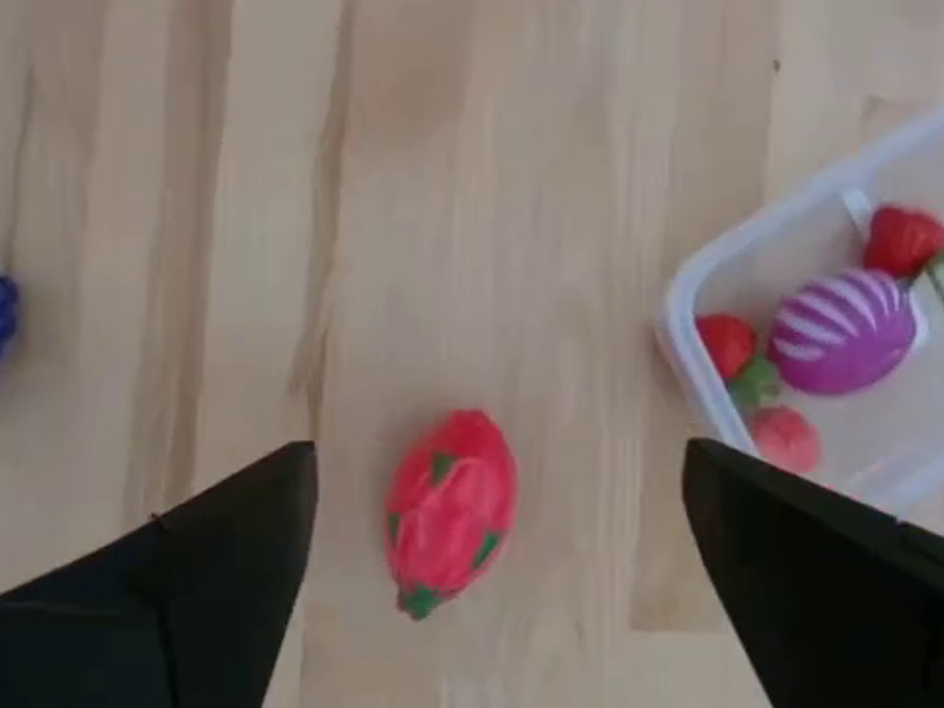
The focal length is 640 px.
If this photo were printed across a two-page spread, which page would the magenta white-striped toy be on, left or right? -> right
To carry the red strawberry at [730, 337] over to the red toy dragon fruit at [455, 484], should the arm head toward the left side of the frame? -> yes
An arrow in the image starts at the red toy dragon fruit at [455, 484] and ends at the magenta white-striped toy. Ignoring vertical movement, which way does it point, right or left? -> right
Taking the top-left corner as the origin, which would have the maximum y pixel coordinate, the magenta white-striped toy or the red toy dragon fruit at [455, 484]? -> the red toy dragon fruit
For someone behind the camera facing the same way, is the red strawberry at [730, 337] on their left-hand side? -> no
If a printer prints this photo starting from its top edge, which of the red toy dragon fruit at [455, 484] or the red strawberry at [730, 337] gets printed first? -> the red strawberry
